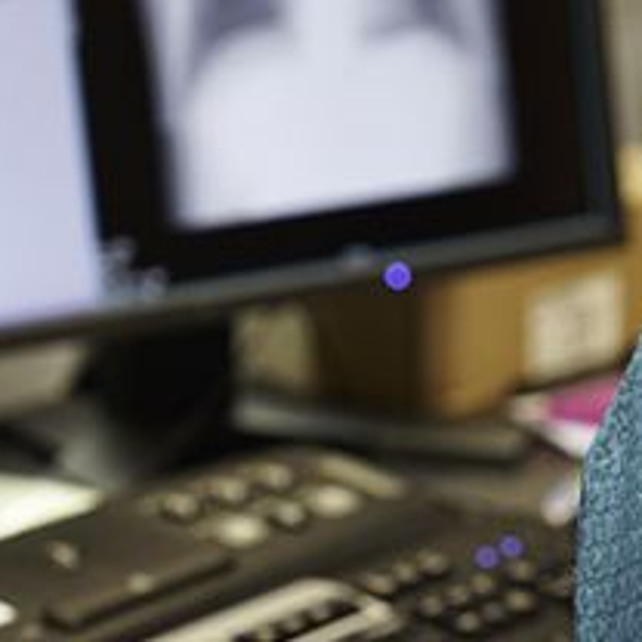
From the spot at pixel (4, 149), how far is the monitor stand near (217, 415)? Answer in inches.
~8.3 inches.
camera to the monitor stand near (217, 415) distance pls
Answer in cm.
~229.4 centimetres.
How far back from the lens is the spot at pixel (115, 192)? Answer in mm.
~2187 millimetres.
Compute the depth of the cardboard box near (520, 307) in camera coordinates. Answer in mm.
~2337 millimetres.
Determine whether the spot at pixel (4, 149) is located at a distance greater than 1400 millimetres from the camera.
Yes.
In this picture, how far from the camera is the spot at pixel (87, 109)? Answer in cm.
~217.0 centimetres.
